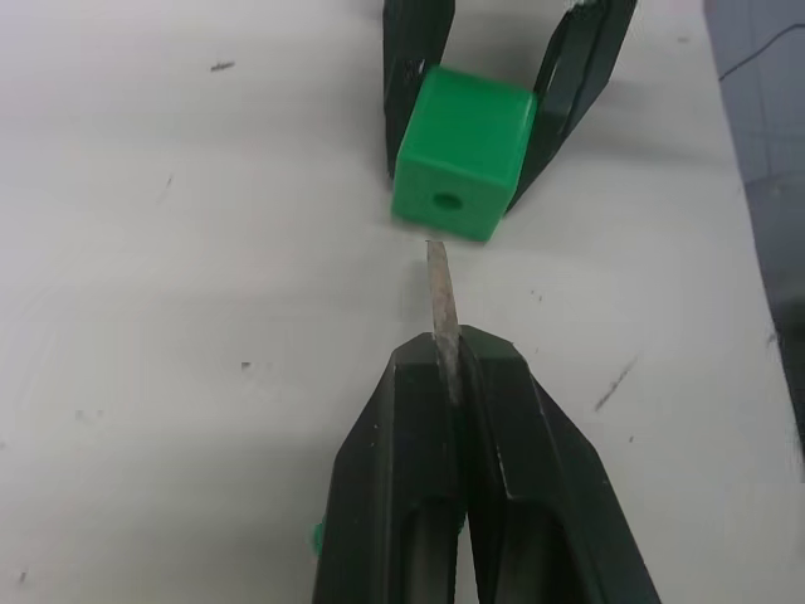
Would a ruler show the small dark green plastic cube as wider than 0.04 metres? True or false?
false

